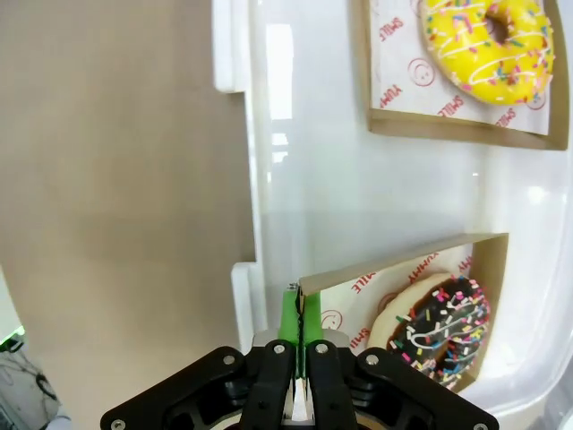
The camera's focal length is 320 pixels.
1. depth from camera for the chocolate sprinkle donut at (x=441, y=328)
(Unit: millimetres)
153 millimetres
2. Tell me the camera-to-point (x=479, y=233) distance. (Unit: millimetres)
195 millimetres
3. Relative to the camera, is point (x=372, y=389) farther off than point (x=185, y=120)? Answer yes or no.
No
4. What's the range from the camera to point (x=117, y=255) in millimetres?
217 millimetres
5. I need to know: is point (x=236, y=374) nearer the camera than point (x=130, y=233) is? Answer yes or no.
Yes
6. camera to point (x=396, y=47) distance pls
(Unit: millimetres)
164 millimetres
